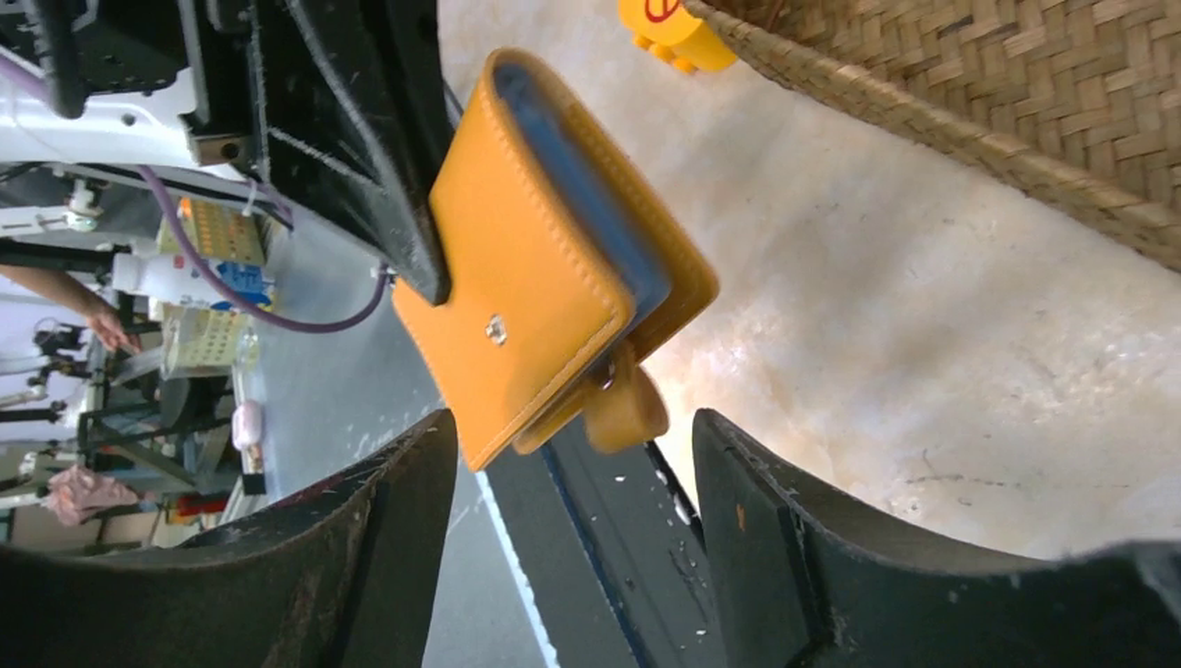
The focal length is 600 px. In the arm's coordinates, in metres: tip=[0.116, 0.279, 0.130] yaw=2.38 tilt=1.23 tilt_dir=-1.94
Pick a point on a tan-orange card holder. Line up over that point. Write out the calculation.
Tan-orange card holder: at (531, 355)
Where the gripper would land: (604, 423)
Gap right in the picture ≈ -0.005 m
Gap up in the picture ≈ 0.016 m
Picture right, in the arm's axes = (cos(yaw), sin(yaw)) = (cos(2.38), sin(2.38)) = (-0.724, 0.690)
Picture up, in the arm's axes = (-sin(yaw), cos(yaw)) = (-0.690, -0.724)
Move = gap right × picture right + gap up × picture up = -0.005 × (-0.724, 0.690) + 0.016 × (-0.690, -0.724) = (-0.007, -0.015) m
New position = tip + move = (0.116, 0.279) + (-0.007, -0.015) = (0.109, 0.264) m
Distance to move = √((-0.007)² + (-0.015)²) = 0.017 m
Lined up already (within 0.02 m)? 0.017 < 0.02, so yes
